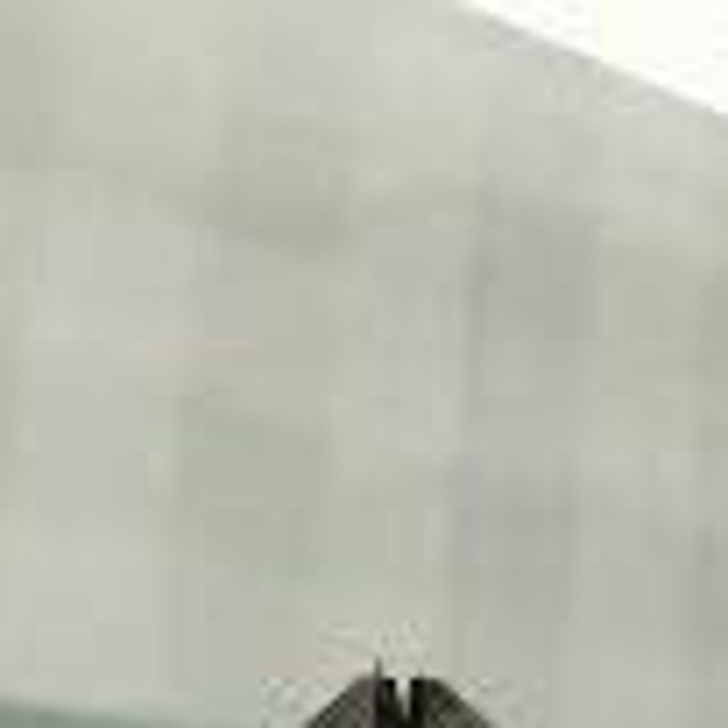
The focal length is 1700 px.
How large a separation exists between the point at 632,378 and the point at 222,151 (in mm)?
129

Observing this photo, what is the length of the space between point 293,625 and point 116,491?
0.173 feet

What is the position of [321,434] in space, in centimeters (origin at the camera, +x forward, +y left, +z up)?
(41.6, 1.0, -1.7)

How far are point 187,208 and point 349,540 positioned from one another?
8.9 cm

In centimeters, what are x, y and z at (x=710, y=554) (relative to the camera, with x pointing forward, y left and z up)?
(46.3, -9.5, -5.2)

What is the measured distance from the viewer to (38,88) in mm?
402

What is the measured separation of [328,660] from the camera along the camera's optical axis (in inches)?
15.81

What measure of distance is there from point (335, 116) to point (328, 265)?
0.131 ft

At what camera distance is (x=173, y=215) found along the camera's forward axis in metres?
0.411

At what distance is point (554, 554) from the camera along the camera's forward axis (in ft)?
1.441

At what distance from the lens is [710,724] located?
44.8 centimetres

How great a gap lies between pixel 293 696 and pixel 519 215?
0.146m

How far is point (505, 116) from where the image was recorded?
1.525 feet

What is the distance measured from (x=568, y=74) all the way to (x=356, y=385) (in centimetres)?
11.8

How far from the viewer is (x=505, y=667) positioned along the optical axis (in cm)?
42.4

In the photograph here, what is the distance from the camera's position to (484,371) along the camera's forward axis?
1.452 ft

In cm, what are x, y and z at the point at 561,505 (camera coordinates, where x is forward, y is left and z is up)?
(44.4, -5.2, -3.7)

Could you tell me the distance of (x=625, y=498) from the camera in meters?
0.454
